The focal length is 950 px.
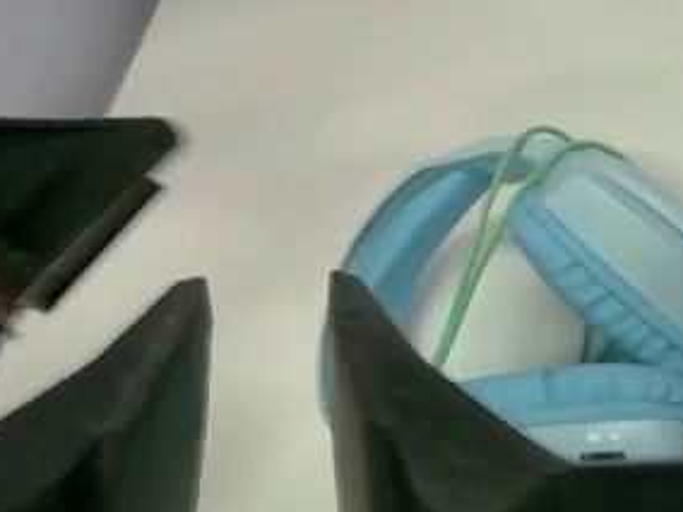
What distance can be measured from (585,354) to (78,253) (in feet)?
0.768

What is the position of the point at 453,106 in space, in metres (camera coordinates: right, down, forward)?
(0.066, -0.089, 0.564)

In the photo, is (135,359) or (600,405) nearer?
(135,359)

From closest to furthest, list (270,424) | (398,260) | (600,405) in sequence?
(600,405), (398,260), (270,424)

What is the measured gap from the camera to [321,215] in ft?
1.969

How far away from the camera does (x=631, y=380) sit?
12.95 inches

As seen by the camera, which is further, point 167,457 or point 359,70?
point 359,70

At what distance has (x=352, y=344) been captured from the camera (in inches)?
4.51

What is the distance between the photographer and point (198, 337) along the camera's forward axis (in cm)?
13.7

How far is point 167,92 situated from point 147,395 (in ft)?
2.405

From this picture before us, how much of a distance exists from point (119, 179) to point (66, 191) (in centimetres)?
1.9

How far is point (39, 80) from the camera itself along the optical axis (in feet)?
2.869

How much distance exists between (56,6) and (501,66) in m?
0.511

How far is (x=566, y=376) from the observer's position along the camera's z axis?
13.27 inches

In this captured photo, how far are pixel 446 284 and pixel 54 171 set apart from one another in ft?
0.810

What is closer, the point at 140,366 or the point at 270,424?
the point at 140,366

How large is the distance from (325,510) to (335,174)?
0.214m

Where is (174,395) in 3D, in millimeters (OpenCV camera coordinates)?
(-20, 17, 115)

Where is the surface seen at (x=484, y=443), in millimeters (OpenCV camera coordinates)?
(12, 16, 85)

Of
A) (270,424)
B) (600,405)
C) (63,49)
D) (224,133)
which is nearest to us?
(600,405)

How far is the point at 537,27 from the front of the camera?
54.6cm

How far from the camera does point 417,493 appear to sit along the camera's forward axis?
67mm

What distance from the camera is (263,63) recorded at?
2.370 ft
